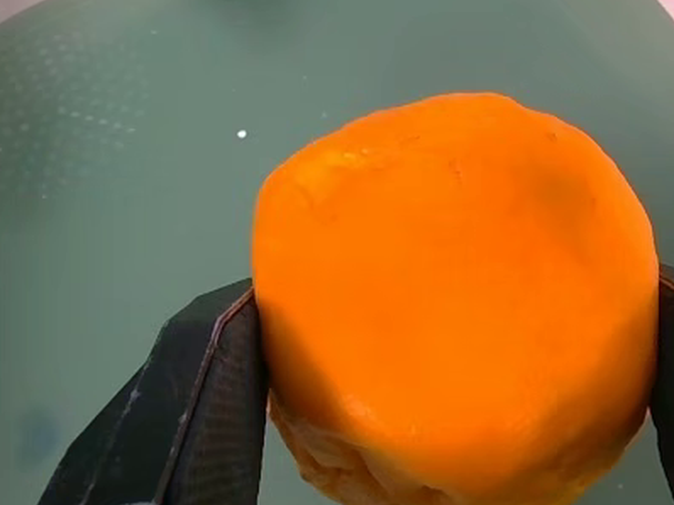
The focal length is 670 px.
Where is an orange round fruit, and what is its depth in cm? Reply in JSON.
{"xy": [456, 295], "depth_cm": 8.0}
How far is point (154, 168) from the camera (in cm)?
16.5
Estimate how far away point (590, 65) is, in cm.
17.3
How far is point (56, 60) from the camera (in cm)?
18.2
